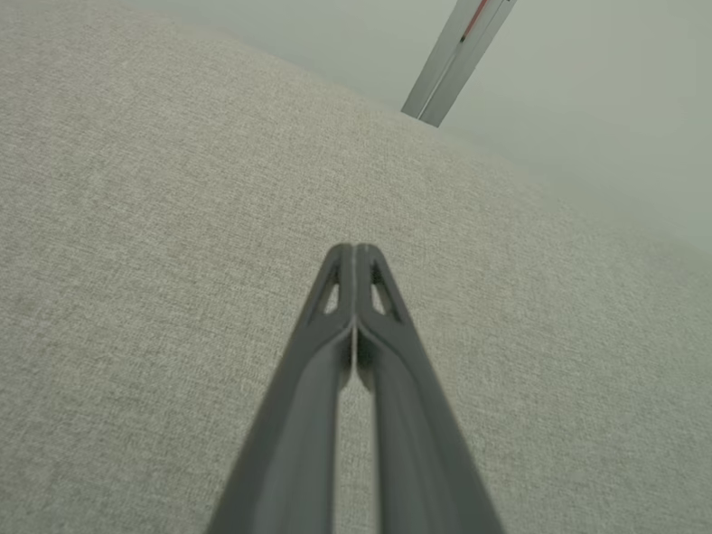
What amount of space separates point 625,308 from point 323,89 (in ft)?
0.975

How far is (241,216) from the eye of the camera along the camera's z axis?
229 millimetres

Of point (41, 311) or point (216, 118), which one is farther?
point (216, 118)

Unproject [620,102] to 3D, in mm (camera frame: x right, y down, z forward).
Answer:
(422, -263, 687)

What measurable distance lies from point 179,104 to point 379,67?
490 millimetres

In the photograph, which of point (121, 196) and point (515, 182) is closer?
point (121, 196)

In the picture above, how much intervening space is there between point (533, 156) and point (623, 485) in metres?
0.652

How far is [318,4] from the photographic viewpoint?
0.631m

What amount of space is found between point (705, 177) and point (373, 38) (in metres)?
0.627

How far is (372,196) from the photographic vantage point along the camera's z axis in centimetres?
28.6

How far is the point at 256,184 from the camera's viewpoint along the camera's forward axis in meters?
0.250

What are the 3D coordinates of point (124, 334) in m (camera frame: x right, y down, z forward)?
(-0.089, 0.026, 0.167)

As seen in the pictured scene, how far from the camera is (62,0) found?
1.072ft

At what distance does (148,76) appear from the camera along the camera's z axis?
285 mm

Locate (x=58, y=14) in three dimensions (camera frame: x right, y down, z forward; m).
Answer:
(-0.229, -0.195, 0.309)

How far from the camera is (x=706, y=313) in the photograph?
0.369 m

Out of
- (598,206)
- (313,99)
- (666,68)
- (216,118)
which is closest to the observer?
(216,118)

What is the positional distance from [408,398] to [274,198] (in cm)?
19.6

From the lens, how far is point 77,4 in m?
0.329

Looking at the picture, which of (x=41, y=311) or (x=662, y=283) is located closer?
(x=41, y=311)

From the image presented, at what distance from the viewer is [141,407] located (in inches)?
6.11

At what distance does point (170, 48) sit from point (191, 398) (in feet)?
0.944

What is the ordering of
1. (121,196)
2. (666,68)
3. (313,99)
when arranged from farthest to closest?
(666,68) > (313,99) > (121,196)
